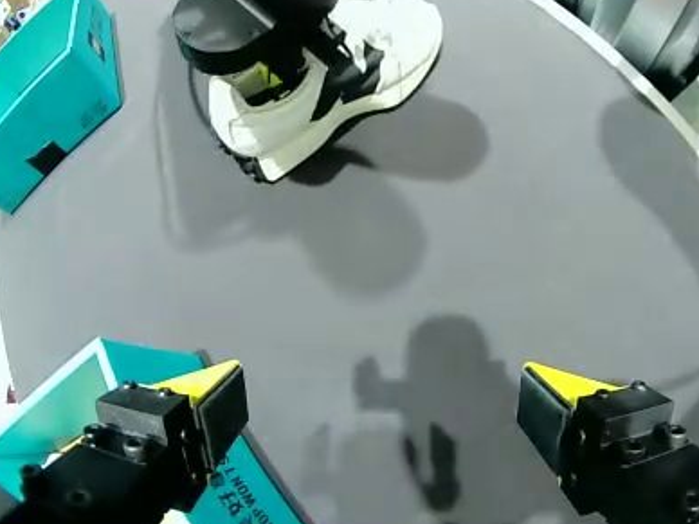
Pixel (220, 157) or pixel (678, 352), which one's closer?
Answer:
The nearer one is pixel (678, 352).
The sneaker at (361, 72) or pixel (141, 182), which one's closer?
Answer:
The nearer one is the sneaker at (361, 72).
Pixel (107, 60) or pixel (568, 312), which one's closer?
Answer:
The nearer one is pixel (568, 312).
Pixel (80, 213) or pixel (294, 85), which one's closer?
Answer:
The nearer one is pixel (294, 85).
